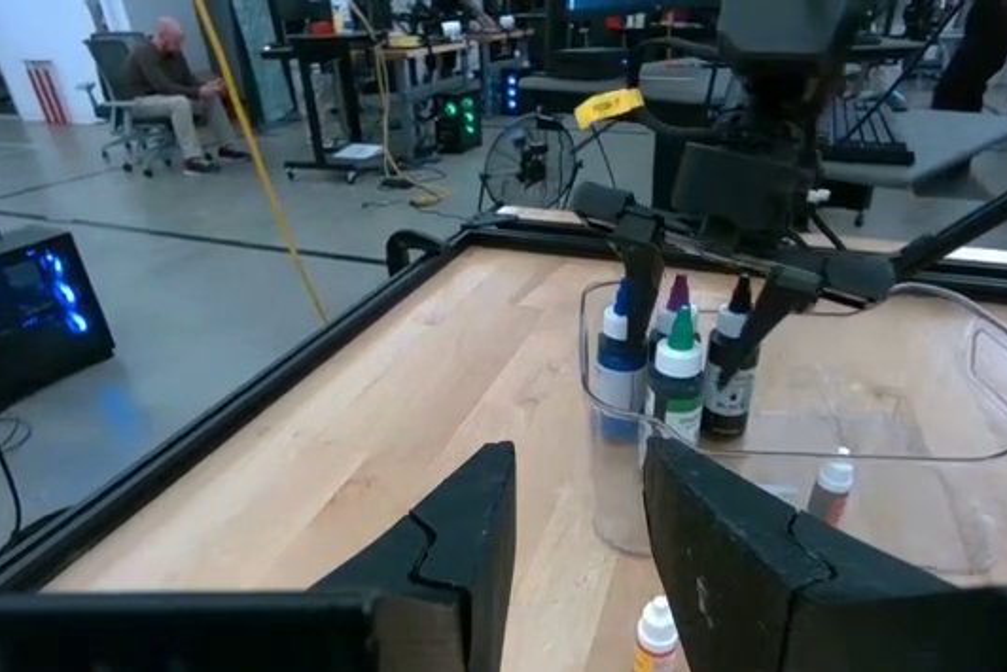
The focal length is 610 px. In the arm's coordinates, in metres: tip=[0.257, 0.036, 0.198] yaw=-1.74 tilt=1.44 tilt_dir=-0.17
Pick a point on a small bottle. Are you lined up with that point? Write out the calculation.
Small bottle: at (657, 627)
Spot straight below the gripper: below the image
Error right in the image: about 0.052 m
Error up in the image: about 0.096 m
Image right, in the arm's axes = (cos(yaw), sin(yaw)) = (cos(-1.74), sin(-1.74)) = (-0.168, -0.986)
Image up, in the arm's axes = (-sin(yaw), cos(yaw)) = (0.986, -0.168)
Move = error right * image right + error up * image up = 0.052 * (-0.168, -0.986) + 0.096 * (0.986, -0.168) = (0.086, -0.067) m
Goal = tip + move = (0.257, 0.036) + (0.086, -0.067) = (0.343, -0.031) m
Distance to move = sqrt(0.086^2 + (-0.067)^2) = 0.109 m
Lined up (within 0.02 m)? 0.109 >= 0.02, so no
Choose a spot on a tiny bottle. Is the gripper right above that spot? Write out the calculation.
Tiny bottle: at (725, 400)
Spot straight below the gripper: below the image
Error right in the image: about 0.129 m
Error up in the image: about 0.260 m
Image right, in the arm's axes = (cos(yaw), sin(yaw)) = (cos(-1.74), sin(-1.74)) = (-0.168, -0.986)
Image up, in the arm's axes = (-sin(yaw), cos(yaw)) = (0.986, -0.168)
Move = error right * image right + error up * image up = 0.129 * (-0.168, -0.986) + 0.260 * (0.986, -0.168) = (0.235, -0.171) m
Goal = tip + move = (0.257, 0.036) + (0.235, -0.171) = (0.492, -0.135) m
Distance to move = sqrt(0.235^2 + (-0.171)^2) = 0.291 m
Lined up (within 0.02 m)? 0.291 >= 0.02, so no
